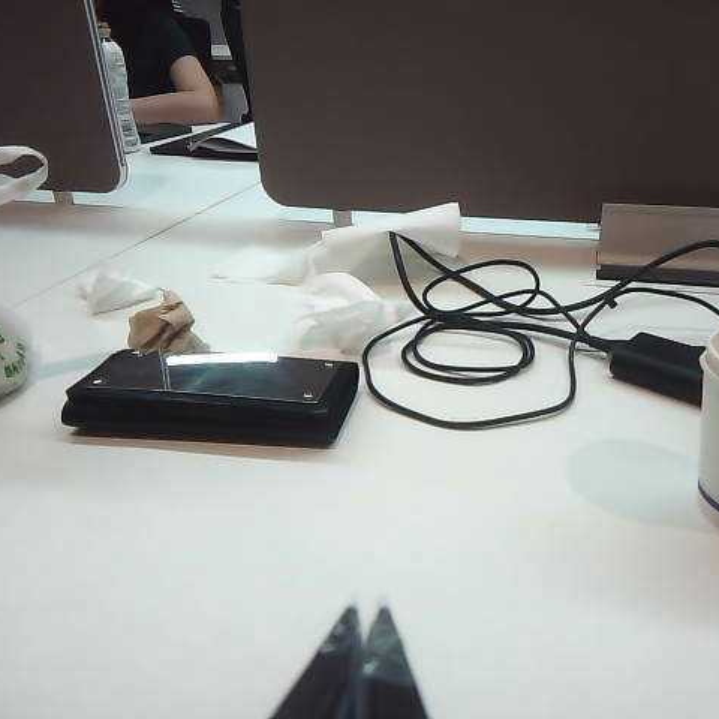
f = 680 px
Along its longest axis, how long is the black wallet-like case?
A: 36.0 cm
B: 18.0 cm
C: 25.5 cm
B
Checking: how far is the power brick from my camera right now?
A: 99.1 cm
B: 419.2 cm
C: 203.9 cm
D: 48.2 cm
D
